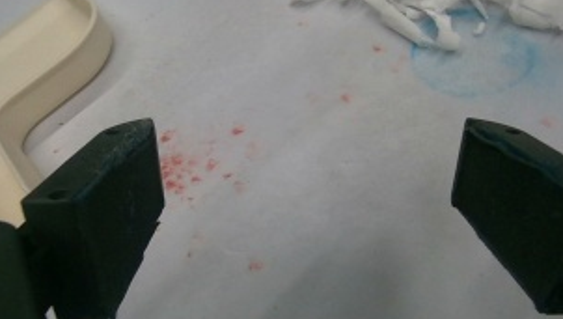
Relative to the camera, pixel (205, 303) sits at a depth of 130 millimeters.
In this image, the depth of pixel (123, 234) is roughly 85 millimeters.
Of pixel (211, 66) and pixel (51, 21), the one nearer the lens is pixel (211, 66).
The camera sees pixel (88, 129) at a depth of 189 millimeters.
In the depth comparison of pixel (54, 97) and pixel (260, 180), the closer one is pixel (260, 180).
